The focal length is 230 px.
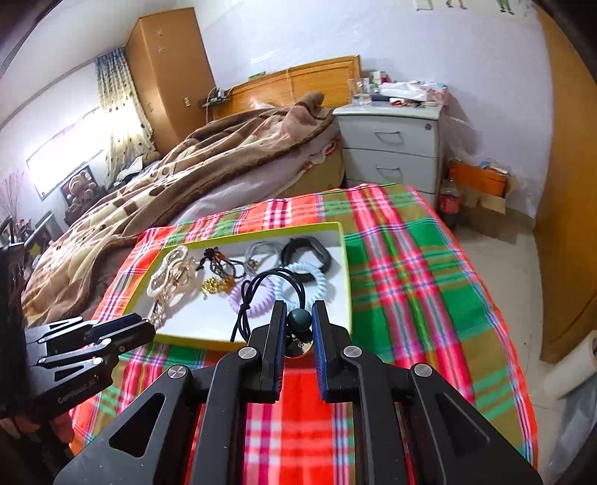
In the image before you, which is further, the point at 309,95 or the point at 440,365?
the point at 309,95

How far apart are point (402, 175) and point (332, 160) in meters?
0.285

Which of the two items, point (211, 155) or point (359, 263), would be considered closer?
point (359, 263)

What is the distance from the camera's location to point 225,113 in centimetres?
168.3

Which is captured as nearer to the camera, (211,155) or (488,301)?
(488,301)

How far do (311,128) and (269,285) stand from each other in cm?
73.1

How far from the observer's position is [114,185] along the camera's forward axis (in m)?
1.659

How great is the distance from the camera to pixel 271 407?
0.157m

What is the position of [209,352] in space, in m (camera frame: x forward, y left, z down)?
(0.209, 0.090, 0.105)

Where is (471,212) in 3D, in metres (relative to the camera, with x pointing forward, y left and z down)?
(0.833, -0.813, -0.180)

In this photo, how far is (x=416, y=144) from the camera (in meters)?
0.657

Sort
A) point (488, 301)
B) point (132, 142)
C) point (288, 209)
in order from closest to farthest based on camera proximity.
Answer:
point (488, 301) < point (288, 209) < point (132, 142)

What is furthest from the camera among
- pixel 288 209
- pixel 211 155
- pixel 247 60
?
pixel 247 60

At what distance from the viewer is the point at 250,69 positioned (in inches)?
53.18

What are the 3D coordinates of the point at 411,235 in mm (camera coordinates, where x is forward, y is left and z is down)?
(266, -146, -19)

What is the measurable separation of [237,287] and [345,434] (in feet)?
0.622

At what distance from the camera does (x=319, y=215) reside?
1.101 feet

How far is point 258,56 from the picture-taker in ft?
4.075

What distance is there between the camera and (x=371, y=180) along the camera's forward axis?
0.863 metres

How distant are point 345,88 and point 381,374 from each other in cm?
130.5

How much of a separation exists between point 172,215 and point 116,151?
7.159ft

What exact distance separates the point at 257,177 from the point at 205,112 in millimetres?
1645

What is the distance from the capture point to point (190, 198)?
58.0 cm
